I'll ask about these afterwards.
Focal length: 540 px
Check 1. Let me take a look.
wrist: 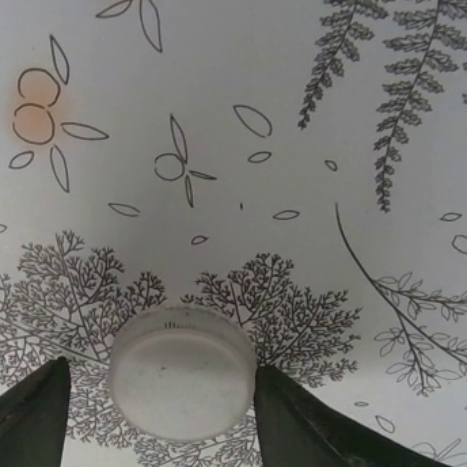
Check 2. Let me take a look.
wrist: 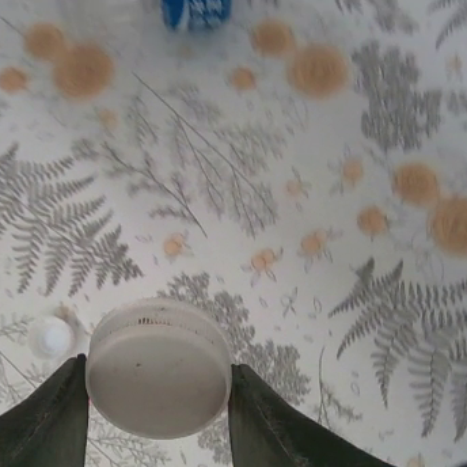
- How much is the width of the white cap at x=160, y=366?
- 1.5 inches.
